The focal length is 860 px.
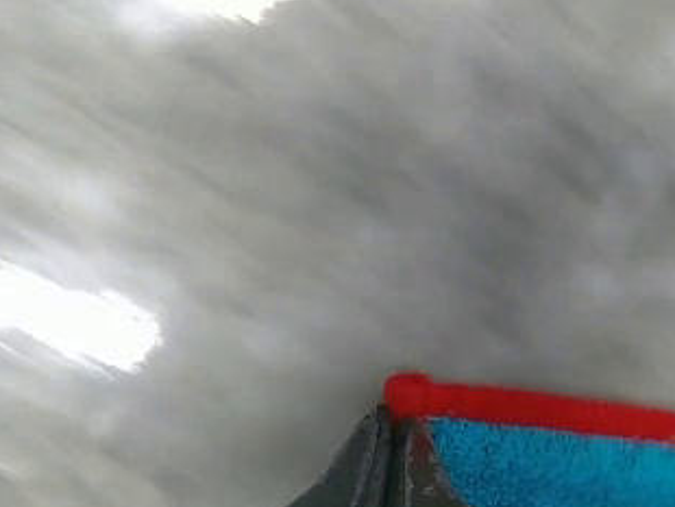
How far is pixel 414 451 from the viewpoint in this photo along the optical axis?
0.401 ft

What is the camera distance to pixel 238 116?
0.139m

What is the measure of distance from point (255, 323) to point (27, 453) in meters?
0.045

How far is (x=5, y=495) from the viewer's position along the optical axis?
0.493ft

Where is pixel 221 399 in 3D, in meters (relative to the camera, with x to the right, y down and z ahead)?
(-0.020, 0.025, 0.148)

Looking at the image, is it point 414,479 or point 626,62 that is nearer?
point 414,479

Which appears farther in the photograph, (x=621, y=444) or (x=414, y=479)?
(x=621, y=444)

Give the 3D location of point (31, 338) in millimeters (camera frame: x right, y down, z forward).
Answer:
(-50, 14, 145)

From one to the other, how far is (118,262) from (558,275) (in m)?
0.074

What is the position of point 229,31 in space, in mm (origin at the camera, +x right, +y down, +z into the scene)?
(-16, -34, 137)

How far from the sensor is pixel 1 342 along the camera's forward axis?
14.5 centimetres

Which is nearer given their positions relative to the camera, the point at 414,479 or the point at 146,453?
the point at 414,479

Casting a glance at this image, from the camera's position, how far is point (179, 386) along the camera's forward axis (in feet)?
0.484

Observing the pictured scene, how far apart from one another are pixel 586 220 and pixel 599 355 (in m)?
0.025

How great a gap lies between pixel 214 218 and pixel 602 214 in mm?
65

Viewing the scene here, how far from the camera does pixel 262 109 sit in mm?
139

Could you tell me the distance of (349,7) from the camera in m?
0.137

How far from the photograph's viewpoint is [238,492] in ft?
0.498

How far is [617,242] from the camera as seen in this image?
5.73 inches

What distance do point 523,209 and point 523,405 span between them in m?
0.036
